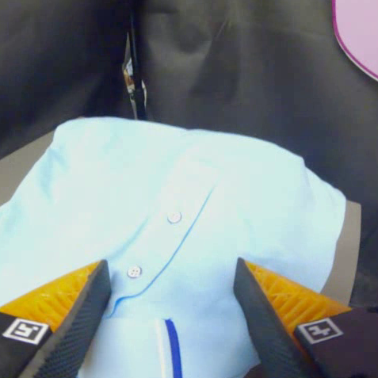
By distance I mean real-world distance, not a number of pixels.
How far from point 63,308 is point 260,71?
0.44 metres

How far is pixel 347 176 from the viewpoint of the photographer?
418mm

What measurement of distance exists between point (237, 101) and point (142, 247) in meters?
0.37

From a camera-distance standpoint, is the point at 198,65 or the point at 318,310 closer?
the point at 318,310

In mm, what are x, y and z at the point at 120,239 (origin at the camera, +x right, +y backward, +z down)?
(-45, -165, 39)

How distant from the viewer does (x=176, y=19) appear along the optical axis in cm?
33.1

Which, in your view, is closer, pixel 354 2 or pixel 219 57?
pixel 354 2

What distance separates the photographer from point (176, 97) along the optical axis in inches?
17.45

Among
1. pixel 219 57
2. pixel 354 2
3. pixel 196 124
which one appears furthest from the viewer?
pixel 196 124

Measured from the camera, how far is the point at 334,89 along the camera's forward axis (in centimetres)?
33.5

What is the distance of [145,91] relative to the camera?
0.45 m

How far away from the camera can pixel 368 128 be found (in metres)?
0.34

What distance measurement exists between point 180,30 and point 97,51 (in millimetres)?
149

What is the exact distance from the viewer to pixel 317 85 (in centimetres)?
34.8

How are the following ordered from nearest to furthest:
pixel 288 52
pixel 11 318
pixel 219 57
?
pixel 11 318, pixel 288 52, pixel 219 57

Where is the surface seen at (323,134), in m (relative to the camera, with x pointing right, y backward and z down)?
(0.235, -0.398, -0.103)

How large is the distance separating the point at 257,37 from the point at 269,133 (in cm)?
20.4

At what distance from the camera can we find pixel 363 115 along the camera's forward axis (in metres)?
0.33

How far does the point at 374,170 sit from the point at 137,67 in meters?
0.47

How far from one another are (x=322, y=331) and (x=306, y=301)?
0.03 m

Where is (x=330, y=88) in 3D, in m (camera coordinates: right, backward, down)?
(0.227, -0.337, -0.175)

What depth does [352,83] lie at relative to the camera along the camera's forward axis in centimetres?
30.9
